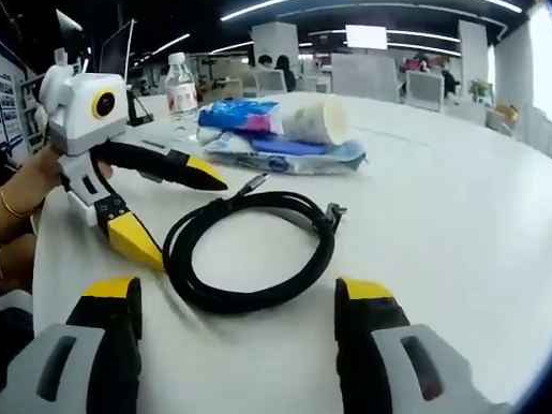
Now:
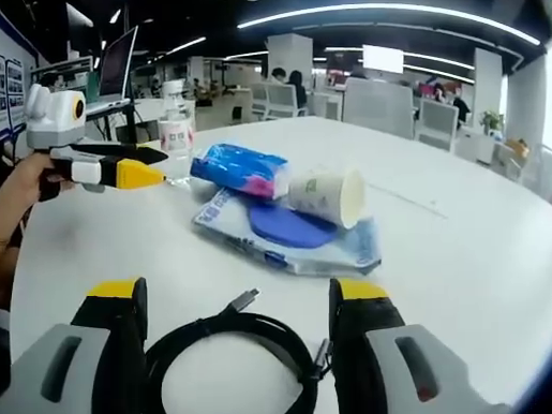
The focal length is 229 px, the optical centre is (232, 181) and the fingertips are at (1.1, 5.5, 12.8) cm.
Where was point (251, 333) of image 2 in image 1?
[265, 206]
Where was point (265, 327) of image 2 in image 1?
[277, 200]
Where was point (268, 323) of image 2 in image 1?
[280, 196]
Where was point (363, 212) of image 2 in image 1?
[349, 136]
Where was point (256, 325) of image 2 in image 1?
[269, 200]
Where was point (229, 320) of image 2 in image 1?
[246, 199]
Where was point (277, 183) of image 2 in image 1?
[272, 119]
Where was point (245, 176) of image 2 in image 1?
[246, 115]
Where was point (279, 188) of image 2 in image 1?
[274, 123]
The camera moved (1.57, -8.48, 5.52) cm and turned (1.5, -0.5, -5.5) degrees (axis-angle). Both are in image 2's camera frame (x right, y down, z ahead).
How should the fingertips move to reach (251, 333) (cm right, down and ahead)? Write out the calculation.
Same point in image 1: (265, 206)
Lens distortion: too large to triangulate
Estimated depth ≈ 14.6 cm
Right of the camera ≈ 1.4 cm
Down from the camera ≈ 11.6 cm
Offset = (right, down, depth) - fingertips = (1.4, 11.6, 14.6) - (1.1, 5.5, 12.8) = (0.3, 6.1, 1.8) cm
Between the fingers? no
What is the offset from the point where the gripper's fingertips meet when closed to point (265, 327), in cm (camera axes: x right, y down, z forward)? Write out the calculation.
Same point in image 1: (277, 200)
Lens distortion: too large to triangulate
Estimated depth ≈ 14.4 cm
Right of the camera ≈ 2.4 cm
Down from the camera ≈ 10.9 cm
Offset = (right, down, depth) - fingertips = (2.4, 10.9, 14.4) - (1.1, 5.5, 12.8) = (1.3, 5.4, 1.6) cm
Between the fingers? no
